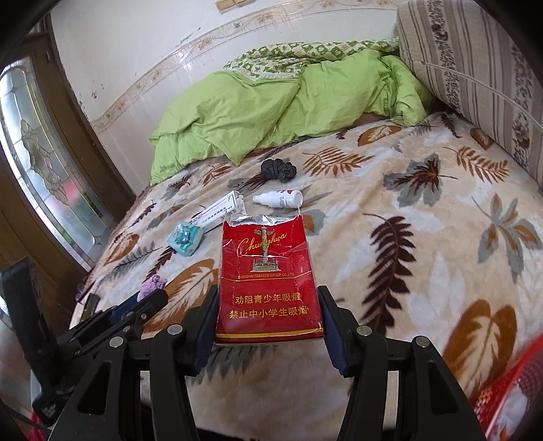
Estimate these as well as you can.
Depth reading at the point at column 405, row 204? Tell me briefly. About 9.8 inches from the camera.
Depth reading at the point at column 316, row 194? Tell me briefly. About 13.7 inches from the camera.
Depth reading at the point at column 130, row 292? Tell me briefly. About 12.8 inches from the camera.
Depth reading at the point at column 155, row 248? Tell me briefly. About 16.5 inches from the camera.
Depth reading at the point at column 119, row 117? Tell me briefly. About 33.0 inches from the camera.
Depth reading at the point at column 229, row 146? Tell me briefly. About 22.8 inches from the camera.
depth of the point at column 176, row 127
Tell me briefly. 24.3 inches.
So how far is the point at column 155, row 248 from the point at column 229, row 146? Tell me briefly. Straight line: 14.2 inches.
